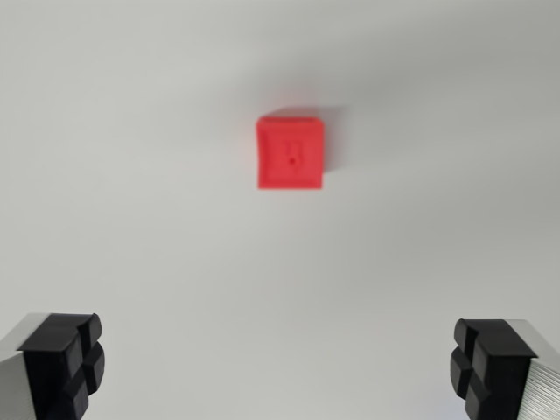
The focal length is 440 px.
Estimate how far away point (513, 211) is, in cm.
42.0
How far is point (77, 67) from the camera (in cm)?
39.0
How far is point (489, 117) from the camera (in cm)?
39.6
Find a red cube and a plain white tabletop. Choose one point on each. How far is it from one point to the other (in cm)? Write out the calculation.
Red cube: pixel (291, 153), depth ~ 35.9 cm
Plain white tabletop: pixel (131, 175), depth ~ 41.7 cm
Offset in the image plane ~ 15.0 cm
Depth offset = 41.7 - 35.9 = 5.8 cm
Straight-line distance = sqrt(offset in the image plane**2 + depth offset**2) = sqrt(15.0**2 + 5.8**2) = 16.1 cm
